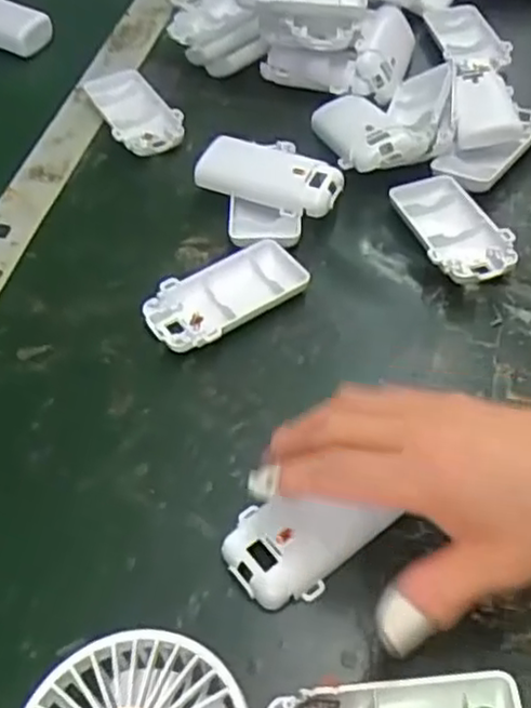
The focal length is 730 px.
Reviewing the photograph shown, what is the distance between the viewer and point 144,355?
420mm

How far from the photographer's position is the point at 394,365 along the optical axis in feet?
1.334

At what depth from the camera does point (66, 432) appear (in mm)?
391

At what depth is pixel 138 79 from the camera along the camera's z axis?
582mm

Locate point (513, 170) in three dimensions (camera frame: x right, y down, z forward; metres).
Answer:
(0.166, -0.123, 0.488)

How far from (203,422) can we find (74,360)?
0.292 ft

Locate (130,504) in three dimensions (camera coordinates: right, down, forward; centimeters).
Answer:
(-6.7, 7.4, 36.2)

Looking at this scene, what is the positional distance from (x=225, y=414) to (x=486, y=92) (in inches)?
12.62

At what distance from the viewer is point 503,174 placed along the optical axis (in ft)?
1.586

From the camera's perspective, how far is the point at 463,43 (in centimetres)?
58.7

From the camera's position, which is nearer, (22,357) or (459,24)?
(22,357)

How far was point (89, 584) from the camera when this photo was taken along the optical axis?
0.340 meters

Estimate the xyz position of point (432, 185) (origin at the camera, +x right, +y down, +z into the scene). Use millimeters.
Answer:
(109, -111, 480)

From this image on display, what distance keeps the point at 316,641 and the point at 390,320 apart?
19.0 centimetres

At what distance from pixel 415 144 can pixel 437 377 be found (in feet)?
0.531

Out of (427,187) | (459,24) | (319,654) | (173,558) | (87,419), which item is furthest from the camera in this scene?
(459,24)

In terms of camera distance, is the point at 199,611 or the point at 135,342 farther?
the point at 135,342

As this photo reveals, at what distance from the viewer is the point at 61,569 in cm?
34.5

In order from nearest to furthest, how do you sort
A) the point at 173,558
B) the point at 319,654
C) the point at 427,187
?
the point at 319,654 < the point at 173,558 < the point at 427,187

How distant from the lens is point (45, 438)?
0.390 m

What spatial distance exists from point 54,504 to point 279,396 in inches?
5.03

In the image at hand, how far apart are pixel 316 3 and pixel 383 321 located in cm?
26.2
